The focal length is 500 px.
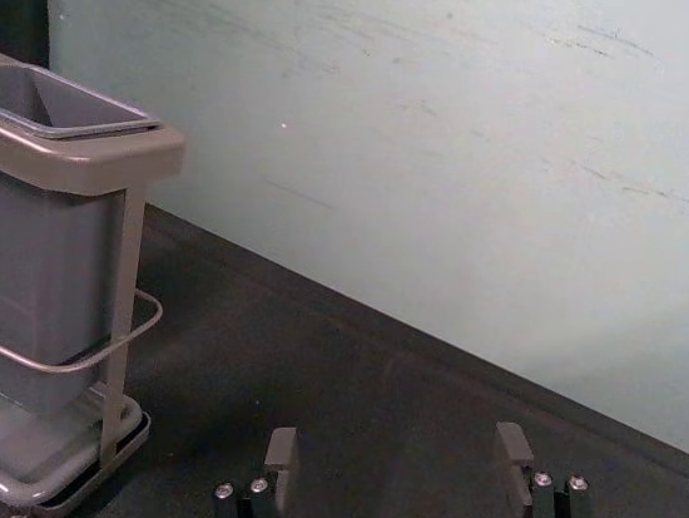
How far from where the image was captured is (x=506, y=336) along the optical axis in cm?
71.3

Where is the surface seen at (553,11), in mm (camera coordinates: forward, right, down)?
(556, 240, -285)

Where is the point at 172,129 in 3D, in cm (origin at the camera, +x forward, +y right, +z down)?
(18.5, -6.4, -4.8)

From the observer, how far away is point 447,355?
403 mm

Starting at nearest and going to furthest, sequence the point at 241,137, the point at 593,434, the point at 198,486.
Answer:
the point at 198,486, the point at 593,434, the point at 241,137

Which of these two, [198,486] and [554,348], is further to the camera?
[554,348]

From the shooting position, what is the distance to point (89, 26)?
774mm

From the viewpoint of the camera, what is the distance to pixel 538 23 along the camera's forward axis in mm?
565

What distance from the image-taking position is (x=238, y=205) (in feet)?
2.60

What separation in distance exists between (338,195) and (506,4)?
0.33 meters

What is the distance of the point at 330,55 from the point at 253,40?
0.12 m

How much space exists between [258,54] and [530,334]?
1.816 ft

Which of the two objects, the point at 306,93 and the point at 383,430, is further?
the point at 306,93

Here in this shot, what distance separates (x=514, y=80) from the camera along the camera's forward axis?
1.951ft

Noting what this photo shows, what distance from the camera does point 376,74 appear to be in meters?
0.65

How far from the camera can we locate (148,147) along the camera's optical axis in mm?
163

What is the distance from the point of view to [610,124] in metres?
0.57

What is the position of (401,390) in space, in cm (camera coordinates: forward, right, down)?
(34.9, 4.1, 9.4)

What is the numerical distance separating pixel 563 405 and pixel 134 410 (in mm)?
316

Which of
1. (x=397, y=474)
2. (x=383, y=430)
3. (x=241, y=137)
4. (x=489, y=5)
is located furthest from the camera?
(x=241, y=137)

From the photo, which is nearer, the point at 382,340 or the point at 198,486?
the point at 198,486

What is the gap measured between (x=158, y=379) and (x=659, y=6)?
2.007 ft

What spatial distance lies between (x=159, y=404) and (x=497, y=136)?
20.24 inches
